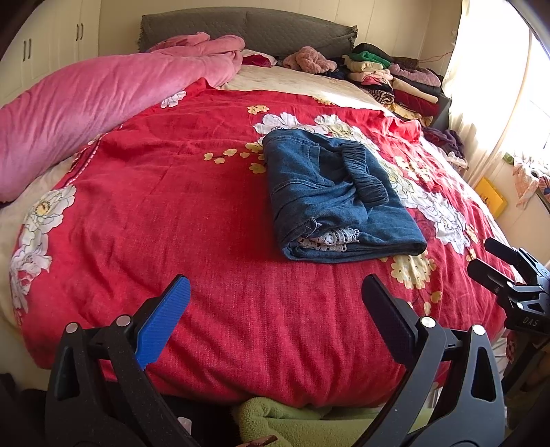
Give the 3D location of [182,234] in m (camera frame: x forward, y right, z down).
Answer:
(0.191, -0.089, 0.014)

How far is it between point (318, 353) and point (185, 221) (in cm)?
17.4

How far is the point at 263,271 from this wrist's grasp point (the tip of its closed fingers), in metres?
0.052

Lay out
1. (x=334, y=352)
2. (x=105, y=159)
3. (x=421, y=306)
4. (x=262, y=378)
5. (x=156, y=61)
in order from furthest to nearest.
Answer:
(x=156, y=61) → (x=105, y=159) → (x=421, y=306) → (x=334, y=352) → (x=262, y=378)

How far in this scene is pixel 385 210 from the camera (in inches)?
9.61

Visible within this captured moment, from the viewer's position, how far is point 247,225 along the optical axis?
212mm

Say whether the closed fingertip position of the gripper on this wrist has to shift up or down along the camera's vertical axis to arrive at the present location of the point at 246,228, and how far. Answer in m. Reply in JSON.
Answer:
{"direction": "up", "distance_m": 0.026}

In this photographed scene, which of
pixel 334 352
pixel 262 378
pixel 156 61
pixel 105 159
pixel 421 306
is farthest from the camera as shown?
pixel 156 61

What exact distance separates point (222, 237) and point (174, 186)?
102 mm

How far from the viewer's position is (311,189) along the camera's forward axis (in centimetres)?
19.5

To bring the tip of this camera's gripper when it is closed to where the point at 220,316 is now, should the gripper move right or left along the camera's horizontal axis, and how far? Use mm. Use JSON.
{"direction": "left", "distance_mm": 41}

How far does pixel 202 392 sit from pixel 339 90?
1327mm

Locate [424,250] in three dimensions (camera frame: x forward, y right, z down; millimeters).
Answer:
(210, 183, 38)

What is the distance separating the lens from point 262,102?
0.477 meters

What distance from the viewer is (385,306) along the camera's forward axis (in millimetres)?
80

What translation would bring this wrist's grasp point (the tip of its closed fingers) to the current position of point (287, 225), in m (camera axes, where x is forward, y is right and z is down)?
(0.042, 0.011, -0.030)

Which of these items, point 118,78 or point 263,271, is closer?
point 263,271

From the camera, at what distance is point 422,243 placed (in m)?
0.205

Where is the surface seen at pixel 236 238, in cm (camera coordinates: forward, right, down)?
(20.0, -3.6, 1.8)

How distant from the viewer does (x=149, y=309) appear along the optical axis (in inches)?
2.87

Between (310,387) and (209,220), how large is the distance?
182 millimetres

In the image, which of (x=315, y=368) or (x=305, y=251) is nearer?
(x=315, y=368)

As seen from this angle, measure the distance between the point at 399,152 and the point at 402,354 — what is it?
521 millimetres

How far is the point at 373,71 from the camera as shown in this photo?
1296 millimetres

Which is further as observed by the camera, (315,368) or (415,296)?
(415,296)

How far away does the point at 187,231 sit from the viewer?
7.64 inches

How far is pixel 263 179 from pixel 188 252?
0.137 meters
